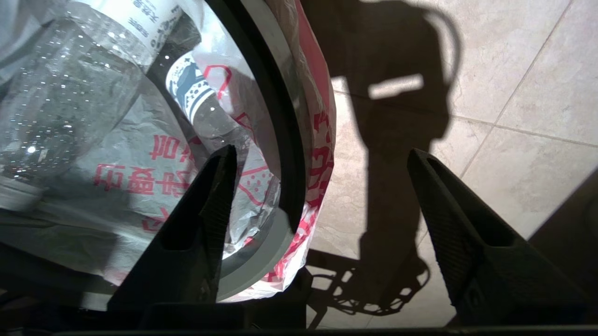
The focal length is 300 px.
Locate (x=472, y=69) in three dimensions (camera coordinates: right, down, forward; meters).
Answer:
(0.212, -0.126, 0.372)

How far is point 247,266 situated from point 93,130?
164mm

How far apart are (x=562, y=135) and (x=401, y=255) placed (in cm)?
32.1

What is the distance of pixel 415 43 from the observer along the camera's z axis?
1.186ft

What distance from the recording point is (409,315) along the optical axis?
27.85 inches

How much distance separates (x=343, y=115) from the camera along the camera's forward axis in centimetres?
42.5

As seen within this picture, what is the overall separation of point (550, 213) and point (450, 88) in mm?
296

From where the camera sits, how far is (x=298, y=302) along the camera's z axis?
60.5 cm

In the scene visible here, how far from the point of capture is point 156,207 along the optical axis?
23.1cm

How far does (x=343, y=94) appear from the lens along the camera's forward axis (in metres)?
0.41

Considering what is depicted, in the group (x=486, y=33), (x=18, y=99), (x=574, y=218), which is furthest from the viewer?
(x=574, y=218)

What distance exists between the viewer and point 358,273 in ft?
2.07

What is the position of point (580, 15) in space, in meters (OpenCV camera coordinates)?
(0.303, -0.169, 0.327)

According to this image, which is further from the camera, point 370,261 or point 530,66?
point 370,261

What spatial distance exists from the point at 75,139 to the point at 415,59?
36.1 cm

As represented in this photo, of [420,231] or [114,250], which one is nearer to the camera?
[114,250]

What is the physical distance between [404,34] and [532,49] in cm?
14.9

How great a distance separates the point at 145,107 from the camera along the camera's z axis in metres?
0.25

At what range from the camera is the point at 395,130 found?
43.3 centimetres

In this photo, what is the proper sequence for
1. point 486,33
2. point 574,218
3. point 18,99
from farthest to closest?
1. point 574,218
2. point 486,33
3. point 18,99

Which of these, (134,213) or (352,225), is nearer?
(134,213)

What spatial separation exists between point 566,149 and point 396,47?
289 mm

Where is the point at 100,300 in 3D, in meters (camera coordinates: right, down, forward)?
(-0.143, 0.092, 0.215)
